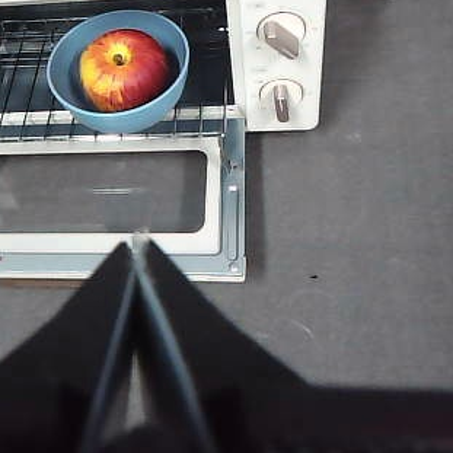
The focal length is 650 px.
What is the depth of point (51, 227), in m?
0.613
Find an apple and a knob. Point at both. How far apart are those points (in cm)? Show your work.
Apple: pixel (123, 66), depth ≈ 53.7 cm
Knob: pixel (281, 29), depth ≈ 50.1 cm
Offset in the image plane ≈ 12.5 cm
Depth offset = 53.7 − 50.1 = 3.6 cm
Straight-line distance = √(offset in the image plane² + depth offset²) = √(12.5² + 3.6²) = 13.0 cm
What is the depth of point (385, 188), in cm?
58.4
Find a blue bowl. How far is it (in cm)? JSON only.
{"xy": [162, 29], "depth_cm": 56.6}
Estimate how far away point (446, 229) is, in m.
0.551
